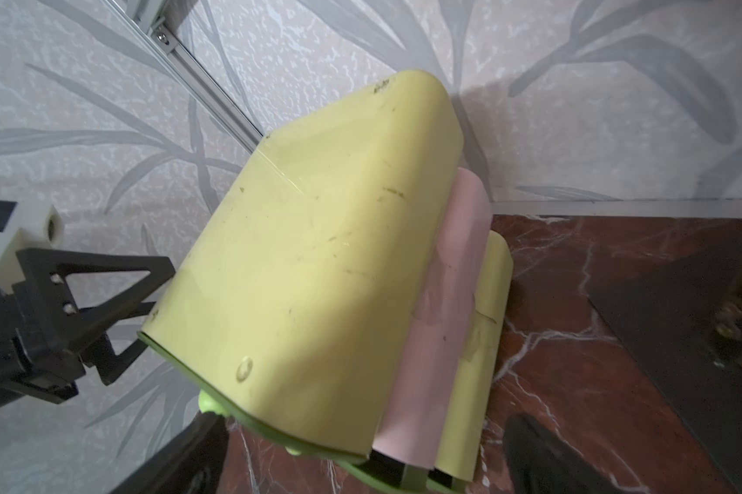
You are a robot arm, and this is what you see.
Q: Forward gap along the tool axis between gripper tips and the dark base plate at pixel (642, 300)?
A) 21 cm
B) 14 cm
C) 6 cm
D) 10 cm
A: B
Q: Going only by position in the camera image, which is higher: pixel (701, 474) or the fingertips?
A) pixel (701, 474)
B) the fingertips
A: B
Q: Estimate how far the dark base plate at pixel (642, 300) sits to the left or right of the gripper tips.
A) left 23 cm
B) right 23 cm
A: B
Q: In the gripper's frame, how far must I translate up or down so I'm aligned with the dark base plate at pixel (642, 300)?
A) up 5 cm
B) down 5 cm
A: B
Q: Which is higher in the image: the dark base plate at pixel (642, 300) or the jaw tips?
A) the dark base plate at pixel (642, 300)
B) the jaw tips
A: A
